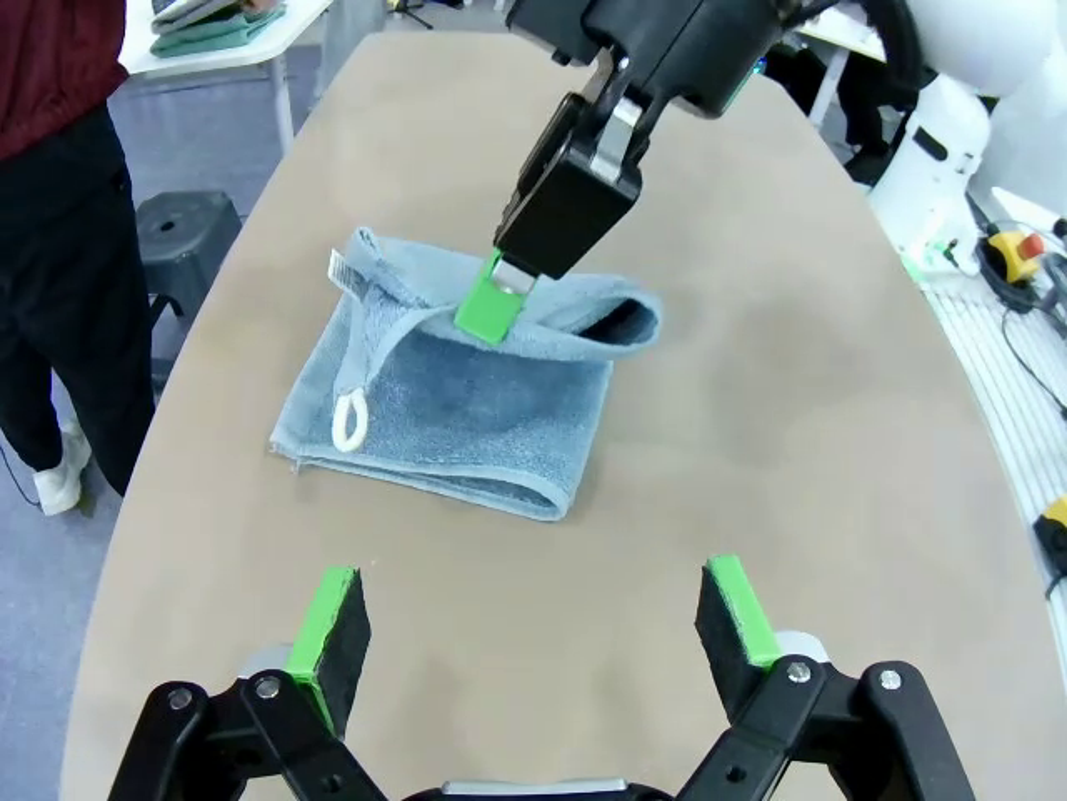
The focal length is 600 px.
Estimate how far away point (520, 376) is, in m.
0.358
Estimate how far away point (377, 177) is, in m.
0.484
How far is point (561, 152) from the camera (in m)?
0.175
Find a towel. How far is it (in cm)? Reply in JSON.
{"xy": [450, 403], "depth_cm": 34.5}
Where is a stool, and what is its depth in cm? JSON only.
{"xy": [187, 234], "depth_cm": 111.4}
